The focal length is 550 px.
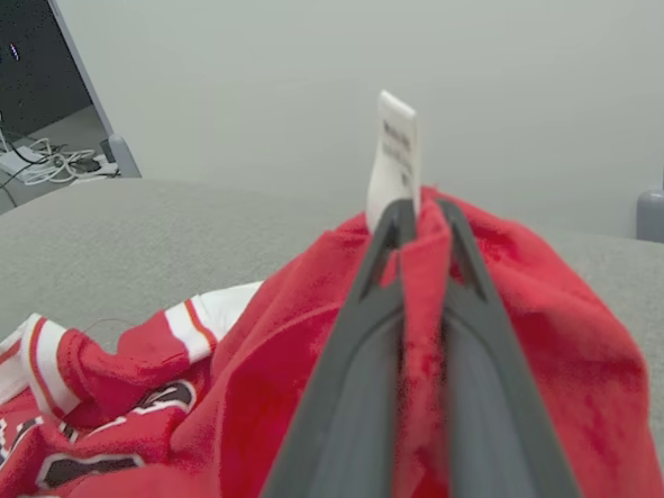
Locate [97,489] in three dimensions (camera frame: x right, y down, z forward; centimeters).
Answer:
(-7.5, 7.7, 20.1)

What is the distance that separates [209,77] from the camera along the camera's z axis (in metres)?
0.852

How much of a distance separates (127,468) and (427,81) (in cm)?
52.4

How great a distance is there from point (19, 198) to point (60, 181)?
124mm

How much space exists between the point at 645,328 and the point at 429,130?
0.446 m

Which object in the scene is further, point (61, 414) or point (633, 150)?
point (633, 150)

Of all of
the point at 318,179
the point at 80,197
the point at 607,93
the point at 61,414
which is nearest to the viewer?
the point at 61,414

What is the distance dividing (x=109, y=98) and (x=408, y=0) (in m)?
0.677

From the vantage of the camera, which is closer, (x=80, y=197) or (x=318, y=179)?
(x=80, y=197)

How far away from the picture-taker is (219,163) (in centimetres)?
96.8

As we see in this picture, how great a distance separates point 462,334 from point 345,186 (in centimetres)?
74.7

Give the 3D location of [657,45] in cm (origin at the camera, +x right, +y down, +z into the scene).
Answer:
(30.2, -18.9, 45.4)

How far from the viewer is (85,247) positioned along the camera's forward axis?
468 millimetres

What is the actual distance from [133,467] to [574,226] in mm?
543

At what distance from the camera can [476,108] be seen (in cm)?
60.5

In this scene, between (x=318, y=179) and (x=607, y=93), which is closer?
(x=607, y=93)

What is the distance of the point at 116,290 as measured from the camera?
0.397 m

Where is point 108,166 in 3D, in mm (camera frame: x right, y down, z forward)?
(-597, -228, 1574)

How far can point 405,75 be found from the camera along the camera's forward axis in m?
0.640

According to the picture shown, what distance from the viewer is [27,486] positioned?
0.216 metres

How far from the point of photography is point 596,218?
0.595 metres

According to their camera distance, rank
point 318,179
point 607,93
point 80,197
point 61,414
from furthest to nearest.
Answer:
point 318,179 → point 80,197 → point 607,93 → point 61,414

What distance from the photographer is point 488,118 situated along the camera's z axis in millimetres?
604
